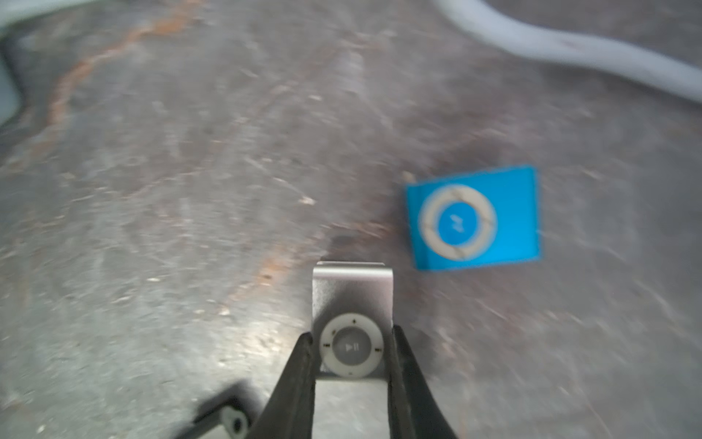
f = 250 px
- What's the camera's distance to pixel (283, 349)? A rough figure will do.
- 4 in.
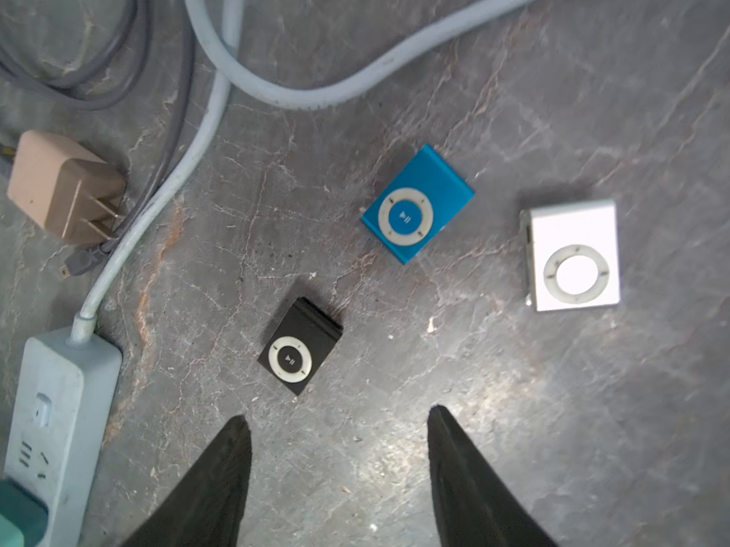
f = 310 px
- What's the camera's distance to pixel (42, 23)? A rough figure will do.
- 6 in.
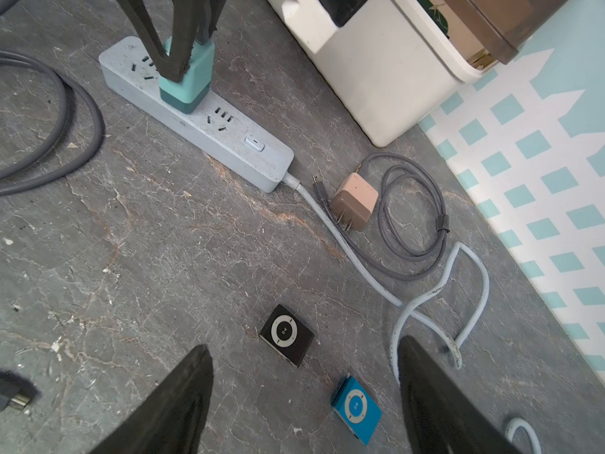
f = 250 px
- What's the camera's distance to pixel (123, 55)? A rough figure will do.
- 8 in.
